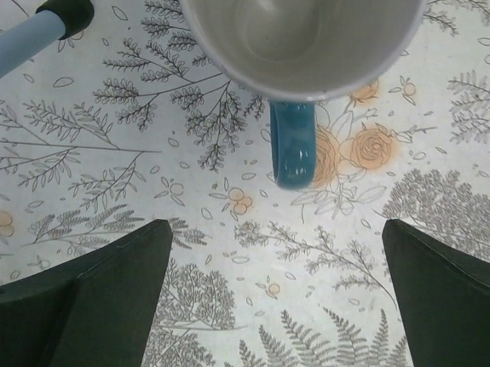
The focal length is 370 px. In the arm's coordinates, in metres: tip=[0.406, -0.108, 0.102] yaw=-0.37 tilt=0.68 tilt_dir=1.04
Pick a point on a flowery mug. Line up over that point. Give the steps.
Flowery mug: at (304, 31)
Going straight down, the gripper lands at: (263, 178)
Gap right in the picture: about 0.023 m
Gap up in the picture: about 0.088 m
Picture right, in the arm's axes = (cos(yaw), sin(yaw)) = (cos(-0.37), sin(-0.37)) = (0.932, -0.362)
Picture up, in the arm's axes = (-sin(yaw), cos(yaw)) = (0.362, 0.932)
Move = gap right * picture right + gap up * picture up = 0.023 * (0.932, -0.362) + 0.088 * (0.362, 0.932) = (0.053, 0.074) m
Target = tip + move = (0.406, -0.108) + (0.053, 0.074) = (0.459, -0.034) m
Length of the move = sqrt(0.053^2 + 0.074^2) = 0.091 m
Lined up already (within 0.02 m)? 0.091 >= 0.02, so no
